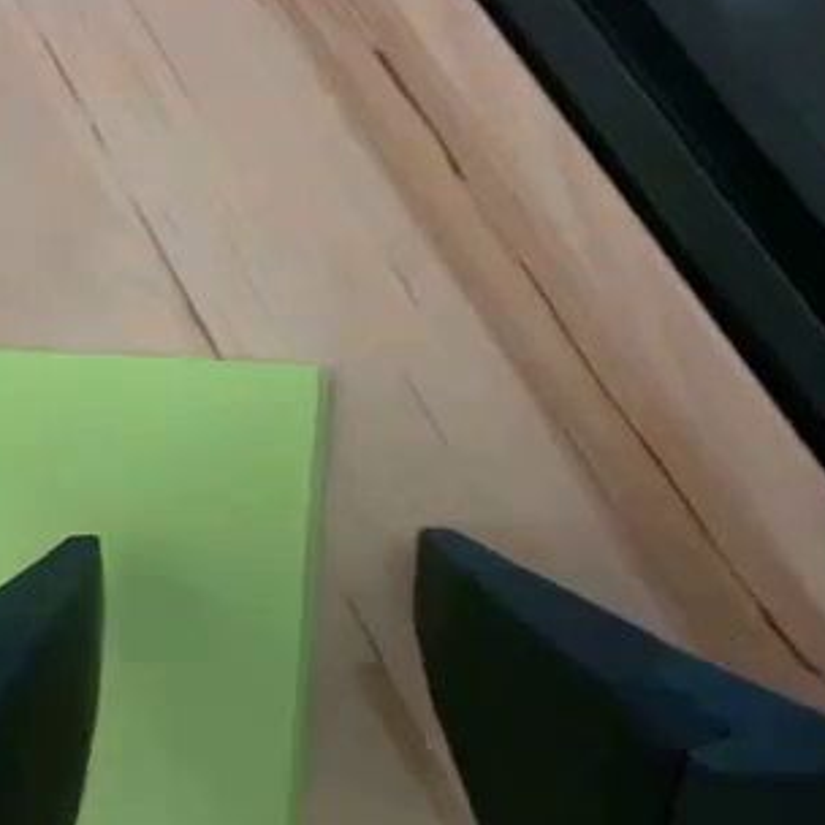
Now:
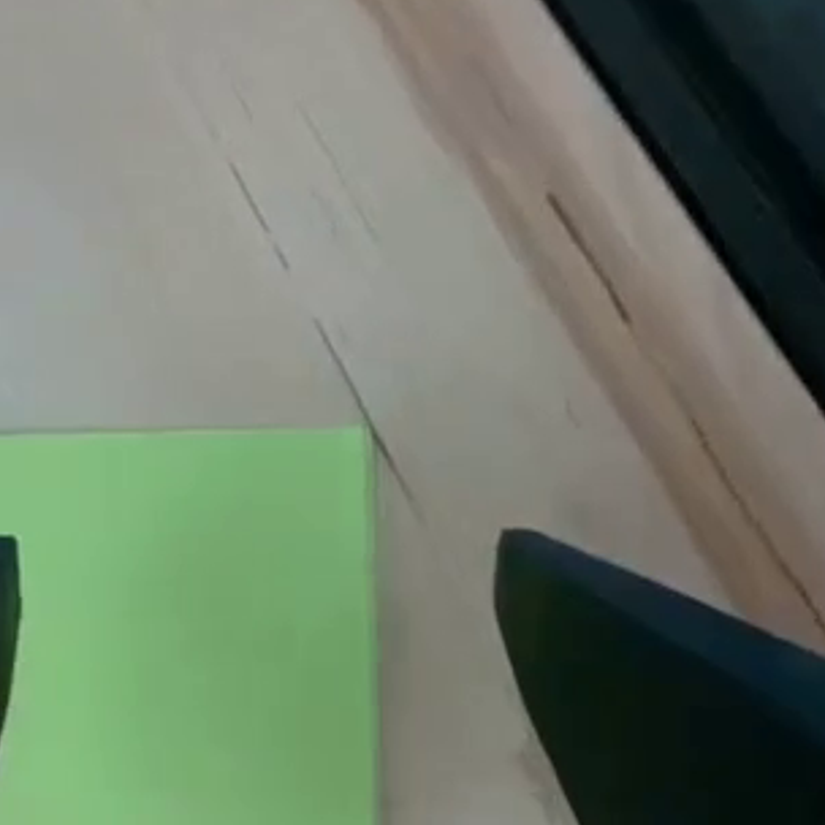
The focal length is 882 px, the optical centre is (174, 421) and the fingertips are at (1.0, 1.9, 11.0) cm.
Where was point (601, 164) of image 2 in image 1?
[427, 10]
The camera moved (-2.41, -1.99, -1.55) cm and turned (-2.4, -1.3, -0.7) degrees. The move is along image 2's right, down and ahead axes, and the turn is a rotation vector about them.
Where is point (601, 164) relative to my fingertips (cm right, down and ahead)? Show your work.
Match in image 1: (427, 10)
Lens distortion: small
With the camera's turn undone = (427, 10) rotated by (2.4, 1.3, 0.7) degrees = (460, -36)
Parallax in y = -36 - 164 = -200 px
Pixels from centre = -36 - 421 = -457 px
Depth = (focal length * move down - pixels from centre * move ahead) / parallax = (882 * (-1.99) - (-457) * (-1.55)) / (-200) = (-1755.18 - 708.35) / (-200) = -2463.53 / (-200) = 12.3 cm
Right of the camera = (x - centre x) * depth / focal length = (601 - 174) * 12.3 / 882 = 6.0 cm
Down from the camera = (y - centre y) * depth / focal length = (164 - 421) * 12.3 / 882 = -3.6 cm
From the fingertips = (right, down, depth) - fingertips = (6.0, -3.6, 12.3) - (1.0, 1.9, 11.0) = (5.0, -5.5, 1.3) cm
If I closed now, would that point be between the fingertips? no
